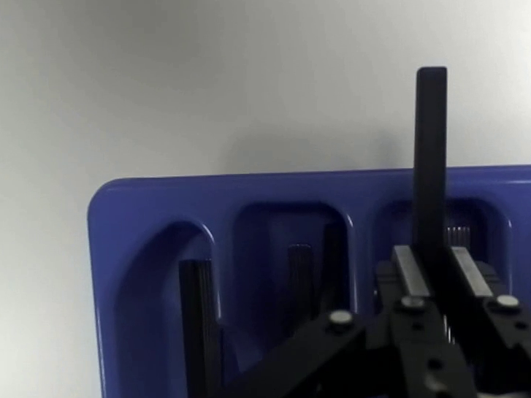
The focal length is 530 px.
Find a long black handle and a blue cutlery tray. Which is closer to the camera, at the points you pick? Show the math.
Long black handle: pixel (432, 131), depth ≈ 17.1 cm
Blue cutlery tray: pixel (313, 186), depth ≈ 23.8 cm
Depths: 17.1 < 23.8
Closer: long black handle
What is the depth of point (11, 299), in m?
0.34
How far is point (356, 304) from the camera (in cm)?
23.9
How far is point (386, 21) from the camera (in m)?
0.27
